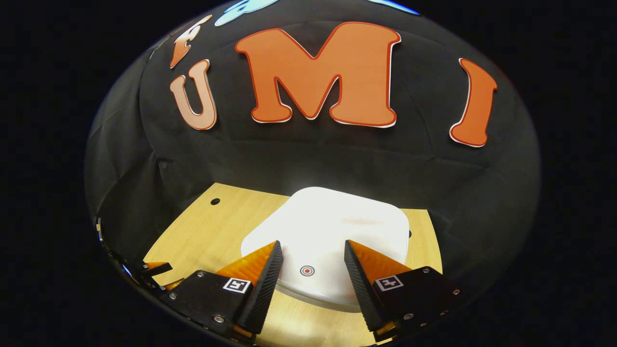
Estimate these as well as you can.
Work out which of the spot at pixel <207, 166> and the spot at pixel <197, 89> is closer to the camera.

spot at pixel <197, 89>

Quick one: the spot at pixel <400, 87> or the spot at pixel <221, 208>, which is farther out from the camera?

spot at pixel <221, 208>

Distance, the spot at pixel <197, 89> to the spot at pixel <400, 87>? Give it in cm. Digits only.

54.3

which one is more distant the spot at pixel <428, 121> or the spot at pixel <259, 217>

spot at pixel <259, 217>

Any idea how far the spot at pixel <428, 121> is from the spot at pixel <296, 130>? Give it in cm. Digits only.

31.9

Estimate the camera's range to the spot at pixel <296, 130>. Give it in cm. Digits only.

36.2

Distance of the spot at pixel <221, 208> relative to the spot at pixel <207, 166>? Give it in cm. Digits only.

24.7

